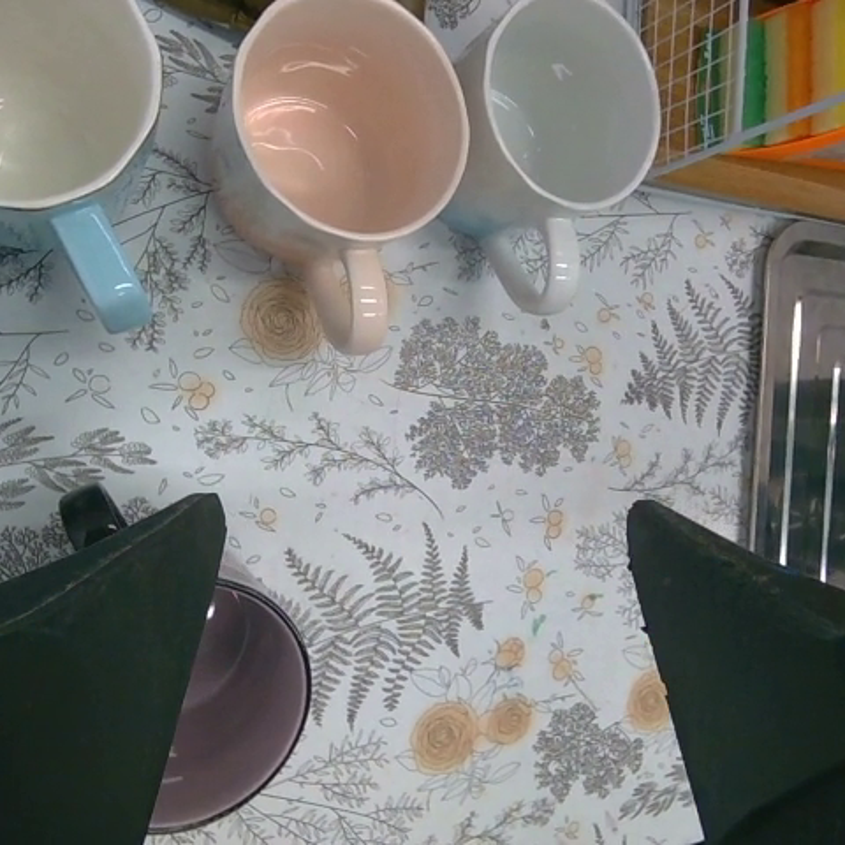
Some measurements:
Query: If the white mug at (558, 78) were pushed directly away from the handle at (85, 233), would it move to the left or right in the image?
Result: right
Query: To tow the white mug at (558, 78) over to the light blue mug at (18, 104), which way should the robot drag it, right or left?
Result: left
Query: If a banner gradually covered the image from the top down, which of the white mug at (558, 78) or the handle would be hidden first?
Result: the white mug
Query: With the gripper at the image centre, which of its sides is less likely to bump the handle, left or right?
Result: right
